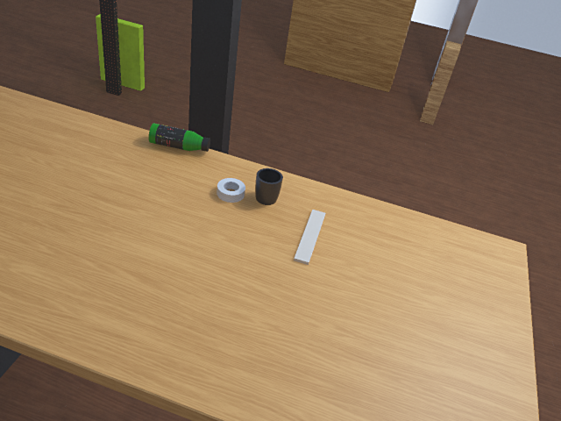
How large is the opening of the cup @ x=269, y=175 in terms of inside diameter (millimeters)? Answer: approx. 45 millimeters
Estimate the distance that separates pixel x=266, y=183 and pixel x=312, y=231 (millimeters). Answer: approx. 128 millimeters
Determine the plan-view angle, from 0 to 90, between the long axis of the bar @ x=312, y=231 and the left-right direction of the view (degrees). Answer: approx. 74 degrees
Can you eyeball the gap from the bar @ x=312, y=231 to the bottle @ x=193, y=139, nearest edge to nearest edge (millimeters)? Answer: approx. 277 millimeters
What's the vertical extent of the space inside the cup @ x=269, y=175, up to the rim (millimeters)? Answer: approx. 54 millimeters
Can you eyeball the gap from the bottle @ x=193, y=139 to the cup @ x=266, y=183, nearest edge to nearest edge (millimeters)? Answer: approx. 160 millimeters
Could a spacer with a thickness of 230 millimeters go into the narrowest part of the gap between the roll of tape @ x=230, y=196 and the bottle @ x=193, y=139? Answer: nope
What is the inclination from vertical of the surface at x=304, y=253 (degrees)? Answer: approx. 90 degrees
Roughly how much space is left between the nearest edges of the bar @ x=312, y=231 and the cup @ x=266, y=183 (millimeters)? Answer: approx. 74 millimeters
